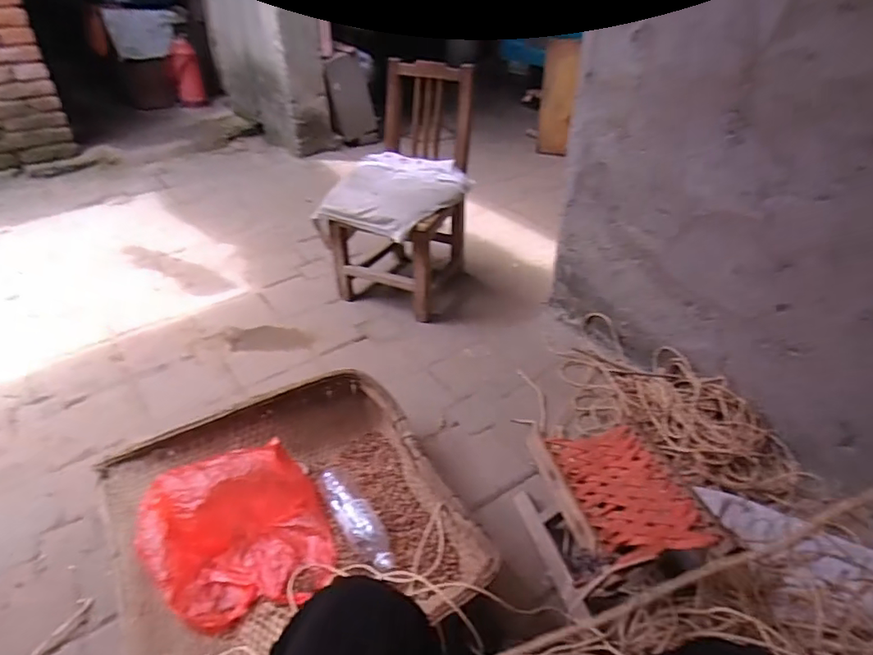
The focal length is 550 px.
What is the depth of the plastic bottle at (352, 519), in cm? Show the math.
Endpoints: (324, 469), (388, 570)
Real span ~ 21.5 cm
Apparent span = sqrt((388 - 324)**2 + (570 - 469)**2) = 120 px
Depth = focal length * real span / apparent span = 550 * 21.5 / 120 = 98.5 cm
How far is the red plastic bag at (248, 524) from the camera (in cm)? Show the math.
Endpoints: (149, 574), (317, 491)
Real span ~ 32.0 cm
Apparent span = sqrt((317 - 149)**2 + (574 - 491)**2) = 187 px
Depth = focal length * real span / apparent span = 550 * 32.0 / 187 = 94.1 cm
